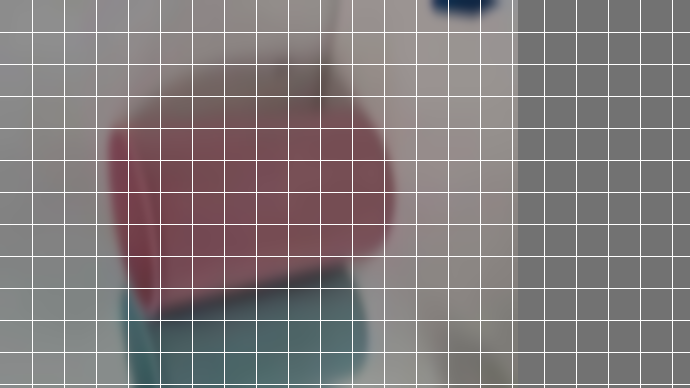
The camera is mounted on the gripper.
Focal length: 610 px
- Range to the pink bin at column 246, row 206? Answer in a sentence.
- The camera's distance to the pink bin at column 246, row 206 comes out to 49.3 cm.
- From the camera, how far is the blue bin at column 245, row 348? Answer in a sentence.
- Along the camera's viewing axis, the blue bin at column 245, row 348 is 57.2 cm out.
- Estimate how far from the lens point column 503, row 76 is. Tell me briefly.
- Point column 503, row 76 sits 41.3 cm from the camera.
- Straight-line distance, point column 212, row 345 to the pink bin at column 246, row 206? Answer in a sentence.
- distance from point column 212, row 345 to the pink bin at column 246, row 206 is roughly 15.0 cm
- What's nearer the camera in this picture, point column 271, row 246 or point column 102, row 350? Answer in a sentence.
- Looking at point column 271, row 246 and point column 102, row 350, the camera sits closer to point column 271, row 246.
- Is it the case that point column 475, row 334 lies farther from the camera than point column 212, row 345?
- no
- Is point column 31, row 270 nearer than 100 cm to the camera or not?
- yes
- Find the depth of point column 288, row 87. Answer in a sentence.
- From the viewpoint of this photo, point column 288, row 87 is 62.4 cm away.
